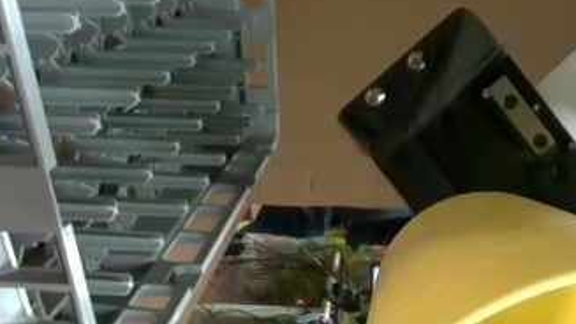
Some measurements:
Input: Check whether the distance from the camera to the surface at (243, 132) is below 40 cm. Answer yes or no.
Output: no
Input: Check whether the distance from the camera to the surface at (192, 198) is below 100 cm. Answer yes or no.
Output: yes
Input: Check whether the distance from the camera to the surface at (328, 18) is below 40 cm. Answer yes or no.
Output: no
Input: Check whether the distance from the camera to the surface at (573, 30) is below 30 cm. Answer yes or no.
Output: no
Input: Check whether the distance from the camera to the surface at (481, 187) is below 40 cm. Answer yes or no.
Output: yes
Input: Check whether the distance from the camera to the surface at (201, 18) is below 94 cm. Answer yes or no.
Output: yes
